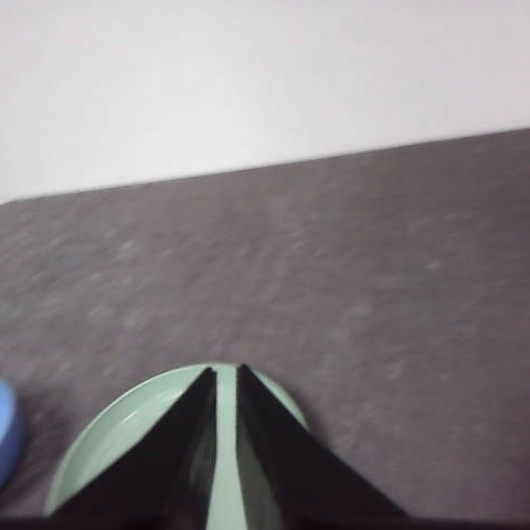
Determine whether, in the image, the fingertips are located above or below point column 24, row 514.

above

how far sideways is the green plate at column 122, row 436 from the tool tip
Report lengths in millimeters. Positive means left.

87

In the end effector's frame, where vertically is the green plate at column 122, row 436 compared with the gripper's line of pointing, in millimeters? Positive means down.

218

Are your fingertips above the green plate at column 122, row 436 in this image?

yes

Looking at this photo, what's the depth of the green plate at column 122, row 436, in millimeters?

423

